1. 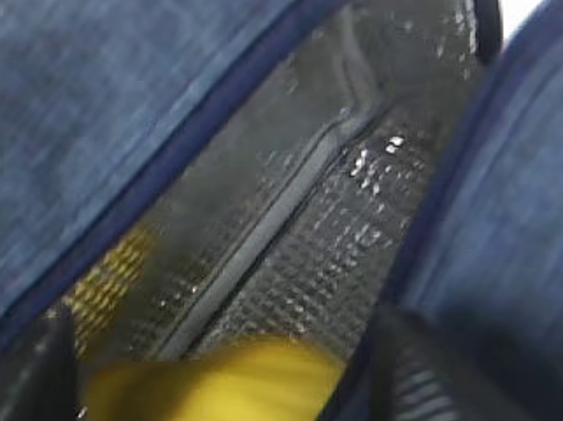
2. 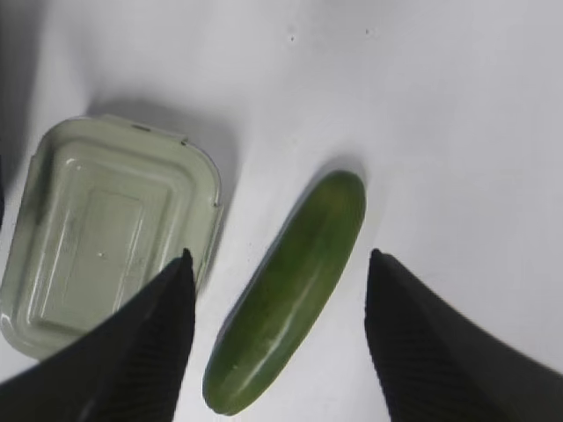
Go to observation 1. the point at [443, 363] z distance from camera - 101 mm.
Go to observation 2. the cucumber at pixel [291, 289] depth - 263 mm.
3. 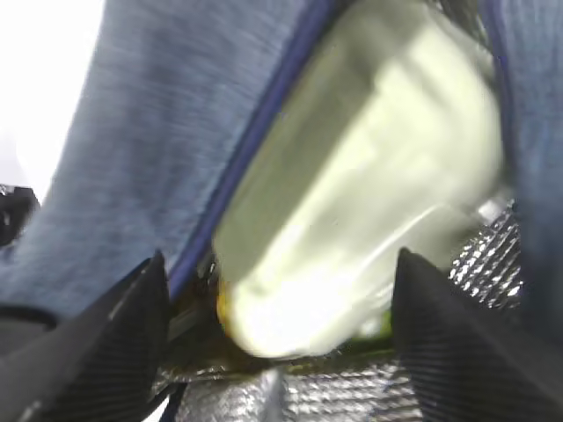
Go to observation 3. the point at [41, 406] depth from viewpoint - 59 mm.
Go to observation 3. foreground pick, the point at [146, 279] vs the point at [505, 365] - The point at [505, 365].
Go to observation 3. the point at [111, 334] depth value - 84 mm.
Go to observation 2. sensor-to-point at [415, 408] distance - 85 mm.
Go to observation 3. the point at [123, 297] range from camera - 93 mm.
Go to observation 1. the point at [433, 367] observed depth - 100 mm.
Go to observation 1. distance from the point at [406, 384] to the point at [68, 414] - 43 mm.
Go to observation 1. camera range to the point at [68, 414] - 112 mm.
